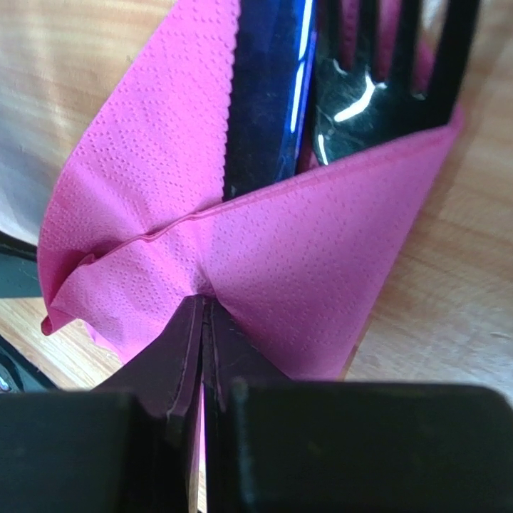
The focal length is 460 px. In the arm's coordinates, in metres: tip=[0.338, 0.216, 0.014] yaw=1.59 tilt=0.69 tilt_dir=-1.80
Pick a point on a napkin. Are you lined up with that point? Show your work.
Napkin: at (286, 250)
Where the gripper would land, going straight down: (210, 299)
Gap right in the picture ≈ 0.029 m
Gap up in the picture ≈ 0.042 m
Picture right, in the arm's axes = (cos(yaw), sin(yaw)) = (cos(1.59), sin(1.59)) = (-0.019, 1.000)
Picture up, in the arm's axes = (-sin(yaw), cos(yaw)) = (-1.000, -0.019)
Move = gap right × picture right + gap up × picture up = 0.029 × (-0.019, 1.000) + 0.042 × (-1.000, -0.019) = (-0.043, 0.028) m
New position = tip + move = (0.338, 0.216) + (-0.043, 0.028) = (0.295, 0.244) m
Distance to move = √((-0.043)² + 0.028²) = 0.051 m
Lined up (within 0.02 m)? 0.051 ≥ 0.02, so no
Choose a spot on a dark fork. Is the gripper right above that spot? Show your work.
Dark fork: at (372, 111)
Where the gripper would land, going straight down: (210, 299)
Gap right in the picture ≈ 0.041 m
Gap up in the picture ≈ 0.078 m
Picture right, in the arm's axes = (cos(yaw), sin(yaw)) = (cos(1.59), sin(1.59)) = (-0.019, 1.000)
Picture up, in the arm's axes = (-sin(yaw), cos(yaw)) = (-1.000, -0.019)
Move = gap right × picture right + gap up × picture up = 0.041 × (-0.019, 1.000) + 0.078 × (-1.000, -0.019) = (-0.079, 0.040) m
New position = tip + move = (0.338, 0.216) + (-0.079, 0.040) = (0.259, 0.256) m
Distance to move = √((-0.079)² + 0.040²) = 0.089 m
Lined up (within 0.02 m)? 0.089 ≥ 0.02, so no
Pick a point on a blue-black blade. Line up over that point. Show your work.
Blue-black blade: at (274, 41)
Where the gripper would land, going straight down: (210, 299)
Gap right in the picture ≈ 0.020 m
Gap up in the picture ≈ 0.086 m
Picture right, in the arm's axes = (cos(yaw), sin(yaw)) = (cos(1.59), sin(1.59)) = (-0.019, 1.000)
Picture up, in the arm's axes = (-sin(yaw), cos(yaw)) = (-1.000, -0.019)
Move = gap right × picture right + gap up × picture up = 0.020 × (-0.019, 1.000) + 0.086 × (-1.000, -0.019) = (-0.086, 0.018) m
New position = tip + move = (0.338, 0.216) + (-0.086, 0.018) = (0.252, 0.234) m
Distance to move = √((-0.086)² + 0.018²) = 0.088 m
Lined up already (within 0.02 m)? 0.088 ≥ 0.02, so no
